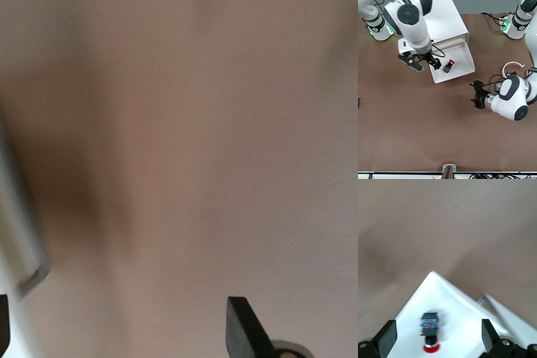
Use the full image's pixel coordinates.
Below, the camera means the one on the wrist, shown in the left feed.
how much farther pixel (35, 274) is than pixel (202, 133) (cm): 20.0
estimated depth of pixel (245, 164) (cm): 28.9
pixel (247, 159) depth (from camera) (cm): 28.6
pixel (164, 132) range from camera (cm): 31.5
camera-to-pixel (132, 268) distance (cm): 41.6
